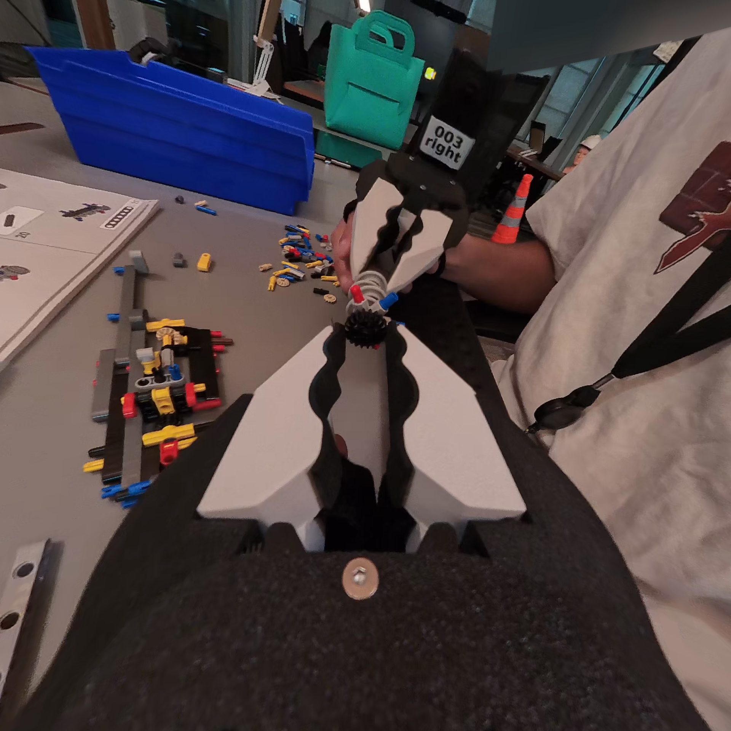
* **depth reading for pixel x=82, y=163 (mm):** 386
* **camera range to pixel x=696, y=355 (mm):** 185
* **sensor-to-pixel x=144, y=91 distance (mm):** 336
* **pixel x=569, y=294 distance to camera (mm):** 274
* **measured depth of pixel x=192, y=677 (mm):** 40
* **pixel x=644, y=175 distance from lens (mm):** 244
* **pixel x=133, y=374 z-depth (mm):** 189
